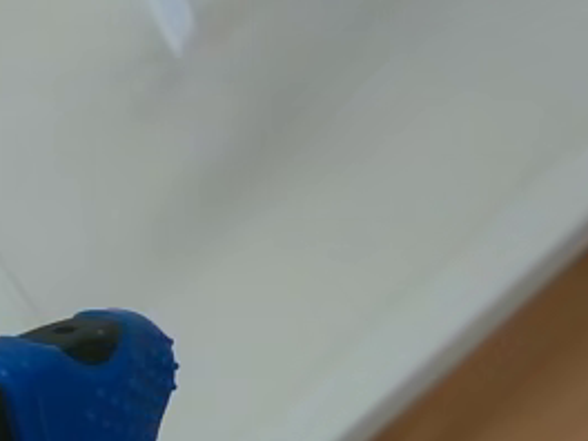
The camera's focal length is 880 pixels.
| range to the surface at (81, 174) (inches) | 14.2 |
| distance camera to the surface at (268, 388) (inches) | 11.9 |
| distance the surface at (263, 232) to the surface at (81, 174) (inches) | 3.2 |
| the surface at (355, 234) distance from lens (inches) | 12.3 |
